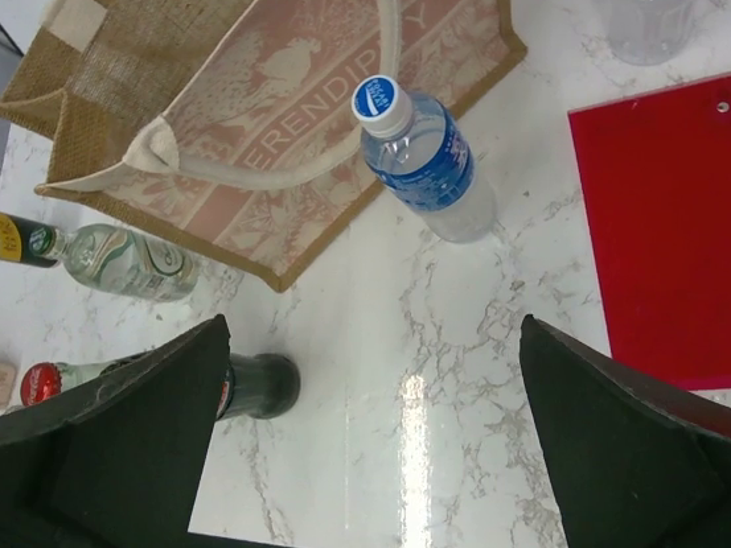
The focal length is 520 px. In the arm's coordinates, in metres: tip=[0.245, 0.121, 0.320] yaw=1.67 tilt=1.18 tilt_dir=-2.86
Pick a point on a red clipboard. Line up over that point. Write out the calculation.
Red clipboard: pixel (693, 168)
Going straight down, the gripper lands at: (528, 377)
Gap right in the image ≈ 0.142 m
Gap up in the image ≈ 0.156 m
Image right, in the arm's axes = (cos(yaw), sin(yaw)) = (cos(1.67), sin(1.67)) = (-0.099, 0.995)
Image up, in the arm's axes = (-sin(yaw), cos(yaw)) = (-0.995, -0.099)
Move = gap right × image right + gap up × image up = 0.142 × (-0.099, 0.995) + 0.156 × (-0.995, -0.099) = (-0.169, 0.126) m
New position = tip + move = (0.245, 0.121) + (-0.169, 0.126) = (0.076, 0.247) m
Distance to move = √((-0.169)² + 0.126²) = 0.211 m
Lined up already (within 0.02 m)? 0.211 ≥ 0.02, so no
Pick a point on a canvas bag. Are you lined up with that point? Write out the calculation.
Canvas bag: pixel (212, 98)
Going straight down, the gripper lands at: (528, 377)
Gap right in the image ≈ -0.137 m
Gap up in the image ≈ 0.157 m
Image right, in the arm's axes = (cos(yaw), sin(yaw)) = (cos(1.67), sin(1.67)) = (-0.099, 0.995)
Image up, in the arm's axes = (-sin(yaw), cos(yaw)) = (-0.995, -0.099)
Move = gap right × image right + gap up × image up = -0.137 × (-0.099, 0.995) + 0.157 × (-0.995, -0.099) = (-0.143, -0.152) m
New position = tip + move = (0.245, 0.121) + (-0.143, -0.152) = (0.102, -0.031) m
Distance to move = √((-0.143)² + (-0.152)²) = 0.209 m
Lined up (within 0.02 m)? 0.209 ≥ 0.02, so no
